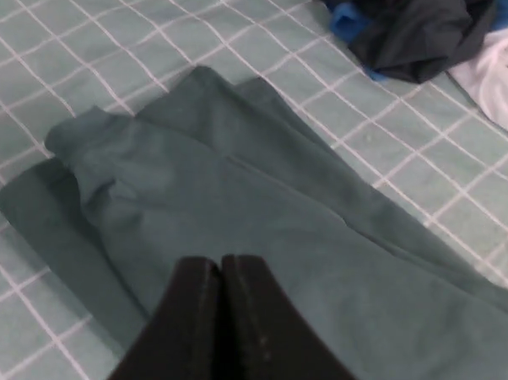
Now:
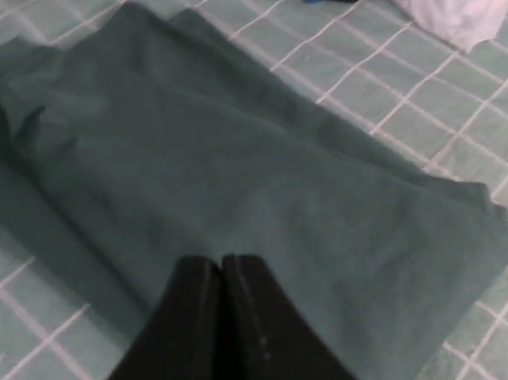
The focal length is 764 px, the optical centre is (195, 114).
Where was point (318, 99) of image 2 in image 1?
[376, 182]
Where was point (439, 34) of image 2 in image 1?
[503, 126]
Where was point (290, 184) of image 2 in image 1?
[343, 276]
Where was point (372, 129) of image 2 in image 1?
[428, 219]
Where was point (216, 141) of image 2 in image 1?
[274, 224]
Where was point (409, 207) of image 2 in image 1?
[459, 312]
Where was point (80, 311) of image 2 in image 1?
hidden
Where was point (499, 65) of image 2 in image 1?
out of view
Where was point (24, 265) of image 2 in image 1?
[82, 322]
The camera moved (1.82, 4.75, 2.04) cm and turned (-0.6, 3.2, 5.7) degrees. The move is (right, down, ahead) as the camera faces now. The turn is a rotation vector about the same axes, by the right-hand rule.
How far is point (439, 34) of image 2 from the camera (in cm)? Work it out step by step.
Same point in image 1: (503, 126)
Lens distortion: small
Without the rotation = (503, 126) rotated by (0.6, -3.2, -5.7) degrees = (454, 90)
Disparity in y = 90 - 34 = 56 px
Pixels from centre = 90 - 114 = -24 px
Depth = (focal length * move down - pixels from centre * move ahead) / disparity = (764 * 4.75 - (-24) * 2.04) / 56 = (3629 - (-48.96)) / 56 = 3677.96 / 56 = 65.7 cm
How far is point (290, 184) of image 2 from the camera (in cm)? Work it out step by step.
Same point in image 1: (343, 276)
Lens distortion: small
Without the rotation = (343, 276) rotated by (0.6, -3.2, -5.7) degrees = (314, 253)
Disparity in y = 253 - 184 = 69 px
Pixels from centre = 253 - 114 = 139 px
Depth = (focal length * move down - pixels from centre * move ahead) / disparity = (764 * 4.75 - 139 * 2.04) / 69 = (3629 - 283.56) / 69 = 3345.44 / 69 = 48.5 cm
